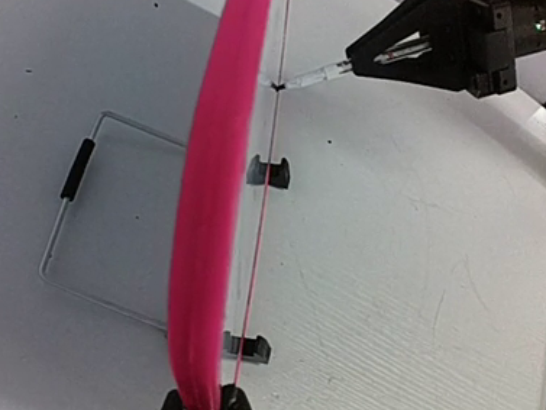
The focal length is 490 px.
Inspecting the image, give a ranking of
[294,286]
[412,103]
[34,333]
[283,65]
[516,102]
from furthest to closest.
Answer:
[516,102] → [412,103] → [283,65] → [294,286] → [34,333]

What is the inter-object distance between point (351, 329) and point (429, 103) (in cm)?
32.3

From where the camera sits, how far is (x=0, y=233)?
1.052 feet

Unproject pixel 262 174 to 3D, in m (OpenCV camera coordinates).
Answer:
(-0.009, -0.027, 0.431)

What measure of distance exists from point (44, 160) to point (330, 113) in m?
0.289

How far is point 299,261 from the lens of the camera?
0.405 meters

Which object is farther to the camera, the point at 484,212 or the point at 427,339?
the point at 484,212

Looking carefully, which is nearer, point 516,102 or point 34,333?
point 34,333

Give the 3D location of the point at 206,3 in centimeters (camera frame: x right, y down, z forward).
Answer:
(-7.3, -23.0, 52.8)

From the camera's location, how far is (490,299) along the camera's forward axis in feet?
1.529

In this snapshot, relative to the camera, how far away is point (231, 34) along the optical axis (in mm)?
59

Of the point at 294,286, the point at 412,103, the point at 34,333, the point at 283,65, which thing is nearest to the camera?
the point at 34,333

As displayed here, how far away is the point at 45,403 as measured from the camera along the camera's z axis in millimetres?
280

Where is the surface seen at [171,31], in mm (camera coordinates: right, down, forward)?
(-104, -181, 485)

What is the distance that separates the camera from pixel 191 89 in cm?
45.4

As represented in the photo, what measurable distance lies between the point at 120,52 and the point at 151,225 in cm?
18.7

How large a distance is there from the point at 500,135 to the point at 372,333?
0.369m

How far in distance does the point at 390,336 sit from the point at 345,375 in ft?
0.187

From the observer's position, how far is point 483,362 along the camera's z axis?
425mm

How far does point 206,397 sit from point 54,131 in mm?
360

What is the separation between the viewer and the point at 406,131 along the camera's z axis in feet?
1.769

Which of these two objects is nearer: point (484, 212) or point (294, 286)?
point (294, 286)

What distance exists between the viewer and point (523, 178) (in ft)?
1.931
